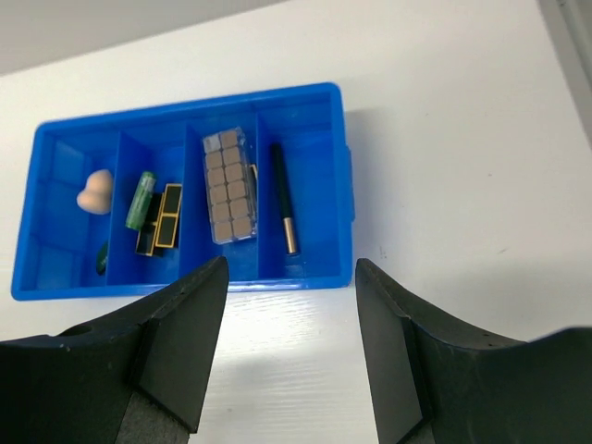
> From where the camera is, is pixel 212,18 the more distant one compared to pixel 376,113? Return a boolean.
True
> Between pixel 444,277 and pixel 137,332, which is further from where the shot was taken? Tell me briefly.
Depth comparison of pixel 137,332 and pixel 444,277: the farther is pixel 444,277.
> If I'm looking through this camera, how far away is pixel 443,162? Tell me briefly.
The estimated depth of pixel 443,162 from the camera is 402 millimeters.
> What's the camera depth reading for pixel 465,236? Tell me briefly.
Pixel 465,236 is at a depth of 380 millimeters.
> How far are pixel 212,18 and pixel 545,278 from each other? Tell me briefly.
Pixel 212,18 and pixel 545,278 sit about 517 millimeters from each other.
